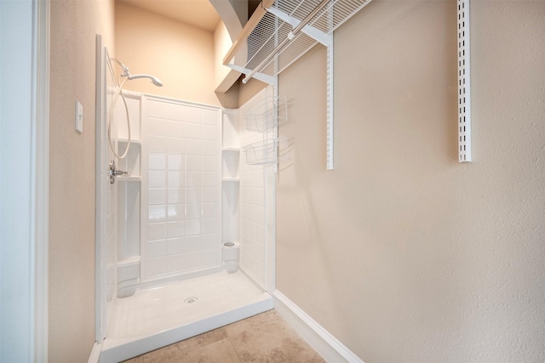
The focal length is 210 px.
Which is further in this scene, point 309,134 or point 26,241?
point 309,134

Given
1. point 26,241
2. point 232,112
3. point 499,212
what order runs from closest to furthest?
point 26,241 < point 499,212 < point 232,112

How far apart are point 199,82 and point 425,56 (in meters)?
2.20

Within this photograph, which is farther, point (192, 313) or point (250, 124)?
point (250, 124)

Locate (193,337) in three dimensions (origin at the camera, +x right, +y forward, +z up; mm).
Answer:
(-561, 1528, -1110)

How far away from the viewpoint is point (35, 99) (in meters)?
0.57

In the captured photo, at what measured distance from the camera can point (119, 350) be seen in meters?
1.31

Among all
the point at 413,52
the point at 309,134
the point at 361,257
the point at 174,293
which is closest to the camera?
the point at 413,52

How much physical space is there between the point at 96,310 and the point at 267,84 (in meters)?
2.06

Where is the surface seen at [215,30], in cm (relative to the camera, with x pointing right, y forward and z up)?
(-64, 243, 172)

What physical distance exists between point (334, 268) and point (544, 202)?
0.93 metres

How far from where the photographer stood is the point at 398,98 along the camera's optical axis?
979 mm

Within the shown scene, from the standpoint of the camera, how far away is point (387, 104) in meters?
1.02

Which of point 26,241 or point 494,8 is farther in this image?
point 494,8

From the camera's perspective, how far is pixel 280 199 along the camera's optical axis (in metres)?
1.83

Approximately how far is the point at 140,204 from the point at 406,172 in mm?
2275

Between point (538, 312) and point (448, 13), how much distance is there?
105 cm

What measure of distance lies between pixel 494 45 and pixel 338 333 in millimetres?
1509

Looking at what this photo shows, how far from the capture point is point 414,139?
0.92 m

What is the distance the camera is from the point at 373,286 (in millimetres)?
1091

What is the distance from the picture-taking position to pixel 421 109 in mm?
900

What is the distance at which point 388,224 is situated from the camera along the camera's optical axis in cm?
102

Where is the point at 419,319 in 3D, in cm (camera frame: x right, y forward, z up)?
(62, 91, -58)
